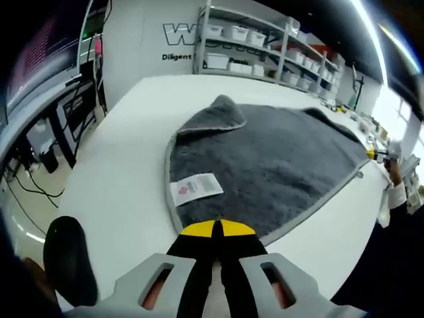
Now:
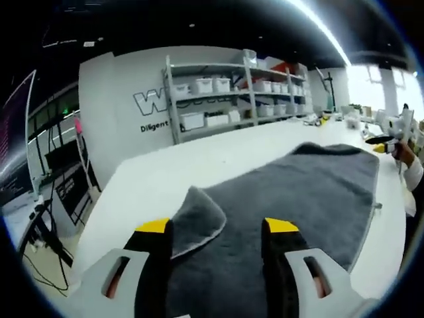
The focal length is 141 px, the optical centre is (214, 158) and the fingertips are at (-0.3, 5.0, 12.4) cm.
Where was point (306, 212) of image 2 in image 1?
[303, 143]
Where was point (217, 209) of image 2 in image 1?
[241, 112]
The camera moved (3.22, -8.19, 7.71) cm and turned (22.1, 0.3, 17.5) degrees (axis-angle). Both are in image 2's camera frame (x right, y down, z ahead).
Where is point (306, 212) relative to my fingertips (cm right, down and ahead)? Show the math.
Same point in image 1: (303, 143)
Lens distortion: too large to triangulate
Estimated depth ≈ 18.8 cm
Right of the camera ≈ 15.5 cm
Down from the camera ≈ 9.1 cm
From the fingertips = (right, down, depth) − fingertips = (15.5, 9.1, 18.8) − (-0.3, 5.0, 12.4) = (15.8, 4.1, 6.4) cm
Would the fingertips close on that exact spot? no
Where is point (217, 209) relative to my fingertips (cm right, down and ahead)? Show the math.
Same point in image 1: (241, 112)
Lens distortion: too large to triangulate
Estimated depth ≈ 23.9 cm
Right of the camera ≈ 0.6 cm
Down from the camera ≈ 8.9 cm
From the fingertips = (right, down, depth) − fingertips = (0.6, 8.9, 23.9) − (-0.3, 5.0, 12.4) = (0.9, 3.9, 11.5) cm
Would the fingertips close on that exact spot? no
